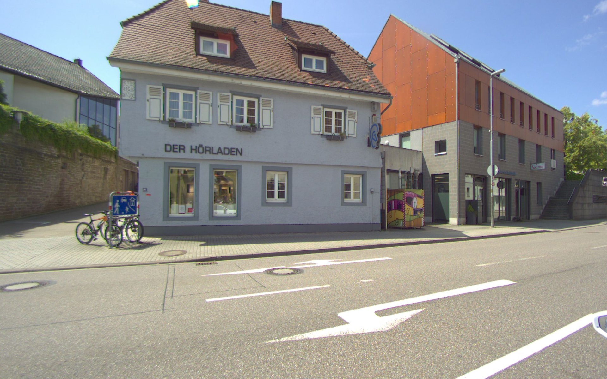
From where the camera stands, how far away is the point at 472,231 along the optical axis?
14265 millimetres

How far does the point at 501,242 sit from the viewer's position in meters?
11.4

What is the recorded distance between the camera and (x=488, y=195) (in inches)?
672

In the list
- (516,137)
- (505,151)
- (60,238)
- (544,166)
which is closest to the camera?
(60,238)

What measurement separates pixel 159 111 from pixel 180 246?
490 cm

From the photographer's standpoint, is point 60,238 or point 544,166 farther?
point 544,166

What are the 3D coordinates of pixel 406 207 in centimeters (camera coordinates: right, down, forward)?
(497, 75, 1531)

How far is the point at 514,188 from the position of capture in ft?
78.9

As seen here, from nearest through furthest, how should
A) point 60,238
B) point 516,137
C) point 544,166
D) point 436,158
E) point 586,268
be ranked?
point 586,268, point 60,238, point 436,158, point 516,137, point 544,166

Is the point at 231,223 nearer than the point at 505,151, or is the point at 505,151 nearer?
the point at 231,223

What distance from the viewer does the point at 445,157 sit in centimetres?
1901

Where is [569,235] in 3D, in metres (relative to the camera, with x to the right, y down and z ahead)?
(11.50, 1.82, 13.60)

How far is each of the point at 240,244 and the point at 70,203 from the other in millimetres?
17456

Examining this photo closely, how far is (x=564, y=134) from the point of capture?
33202mm

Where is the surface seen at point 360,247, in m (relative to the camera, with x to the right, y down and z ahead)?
(1.82, 1.77, 10.26)

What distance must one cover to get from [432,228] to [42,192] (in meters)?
21.2

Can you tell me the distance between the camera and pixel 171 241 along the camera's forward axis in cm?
1008

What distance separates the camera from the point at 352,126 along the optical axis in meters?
13.5

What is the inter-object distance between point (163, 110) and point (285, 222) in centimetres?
601

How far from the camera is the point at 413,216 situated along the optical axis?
15.7 m

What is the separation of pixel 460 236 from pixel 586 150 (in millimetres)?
30992

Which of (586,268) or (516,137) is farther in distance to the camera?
(516,137)

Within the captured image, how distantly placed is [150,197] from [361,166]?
855 cm
